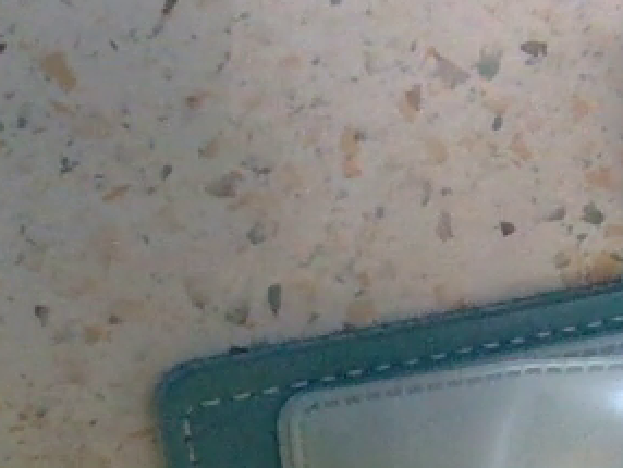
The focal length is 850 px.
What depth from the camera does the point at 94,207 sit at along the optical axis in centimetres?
7.9

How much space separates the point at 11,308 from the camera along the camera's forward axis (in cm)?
7.9

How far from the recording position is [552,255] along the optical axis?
0.306 feet

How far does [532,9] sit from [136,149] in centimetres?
4.1

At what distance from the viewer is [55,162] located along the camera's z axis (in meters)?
0.077

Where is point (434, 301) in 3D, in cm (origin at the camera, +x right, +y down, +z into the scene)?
(1.3, 0.7, 9.1)

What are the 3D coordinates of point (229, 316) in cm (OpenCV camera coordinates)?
(-0.8, 0.8, 8.5)

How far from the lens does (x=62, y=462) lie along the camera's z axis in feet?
0.271

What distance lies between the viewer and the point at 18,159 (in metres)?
0.077

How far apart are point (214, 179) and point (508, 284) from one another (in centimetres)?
3.4

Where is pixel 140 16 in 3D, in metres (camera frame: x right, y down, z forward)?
(-0.015, -0.019, 0.077)

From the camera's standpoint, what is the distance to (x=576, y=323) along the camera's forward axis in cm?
9.5

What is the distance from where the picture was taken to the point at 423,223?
88 millimetres

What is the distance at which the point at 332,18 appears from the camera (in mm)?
82
